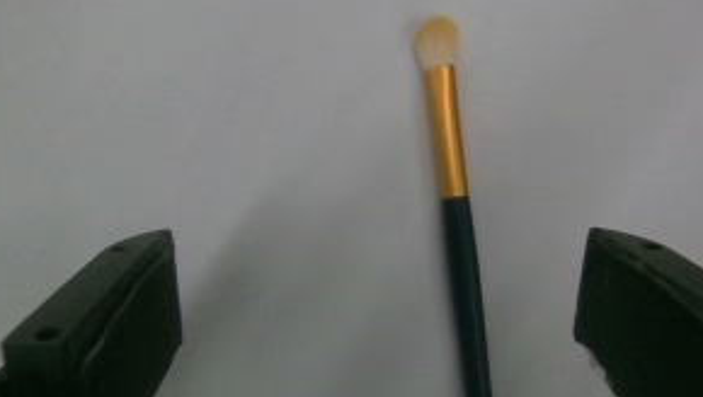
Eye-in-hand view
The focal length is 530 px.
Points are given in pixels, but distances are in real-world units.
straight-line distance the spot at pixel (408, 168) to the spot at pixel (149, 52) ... 8 cm
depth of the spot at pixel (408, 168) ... 15 cm
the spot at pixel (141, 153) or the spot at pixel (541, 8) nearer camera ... The spot at pixel (141, 153)
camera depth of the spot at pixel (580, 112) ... 16 cm
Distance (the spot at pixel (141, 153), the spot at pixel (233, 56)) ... 4 cm
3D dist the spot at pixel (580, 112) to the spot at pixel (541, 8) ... 3 cm
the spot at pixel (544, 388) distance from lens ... 15 cm
